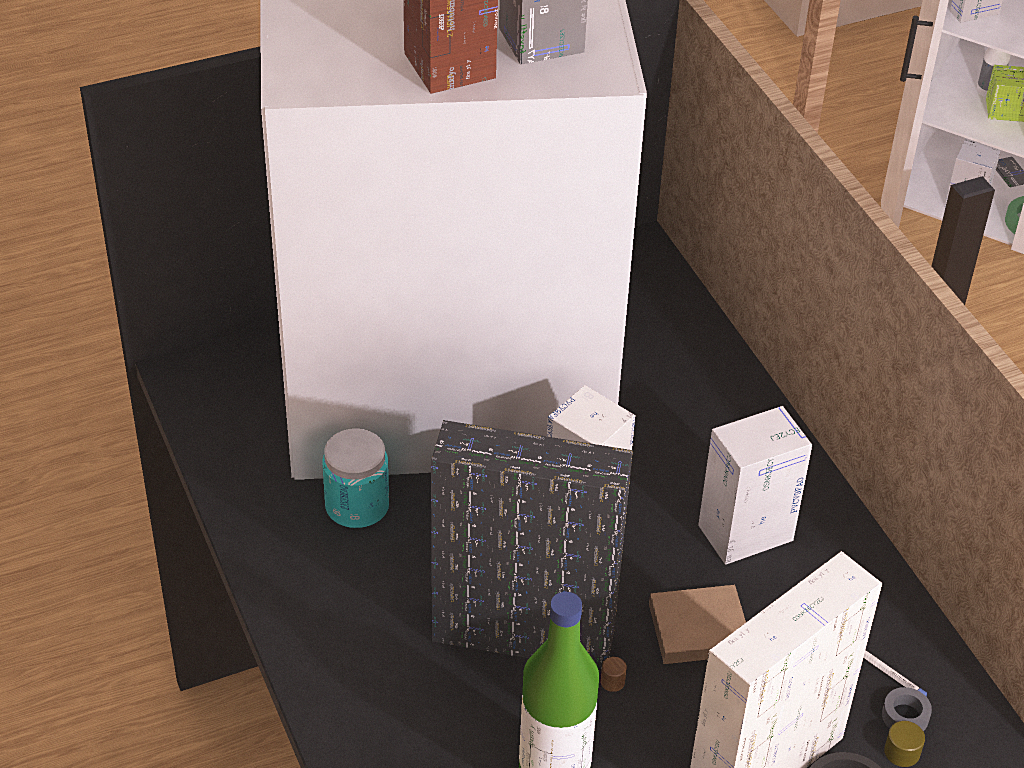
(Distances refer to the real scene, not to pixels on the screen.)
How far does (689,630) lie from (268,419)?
60.6cm

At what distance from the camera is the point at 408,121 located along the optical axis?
2006 millimetres

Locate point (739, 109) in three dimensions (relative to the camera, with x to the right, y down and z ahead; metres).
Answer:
(0.279, -0.336, 2.399)

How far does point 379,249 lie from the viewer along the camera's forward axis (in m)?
2.13

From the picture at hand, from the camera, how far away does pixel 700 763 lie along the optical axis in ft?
6.57

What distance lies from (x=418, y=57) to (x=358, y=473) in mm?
511

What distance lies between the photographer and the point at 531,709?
195.7 centimetres

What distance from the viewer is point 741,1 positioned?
4.36 meters

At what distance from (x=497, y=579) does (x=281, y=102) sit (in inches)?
21.91

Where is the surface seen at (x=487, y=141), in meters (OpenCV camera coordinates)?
(-0.025, -0.252, 2.034)

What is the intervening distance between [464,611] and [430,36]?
0.63 metres

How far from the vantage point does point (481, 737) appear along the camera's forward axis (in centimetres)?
212.4

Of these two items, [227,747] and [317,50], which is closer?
[317,50]

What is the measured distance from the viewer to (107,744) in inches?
116.06

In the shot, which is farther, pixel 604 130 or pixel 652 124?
pixel 652 124

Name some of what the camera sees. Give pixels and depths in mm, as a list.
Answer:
- jar (355, 478): 2262 mm

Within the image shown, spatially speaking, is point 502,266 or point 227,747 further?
point 227,747

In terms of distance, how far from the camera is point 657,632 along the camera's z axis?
221.9 cm
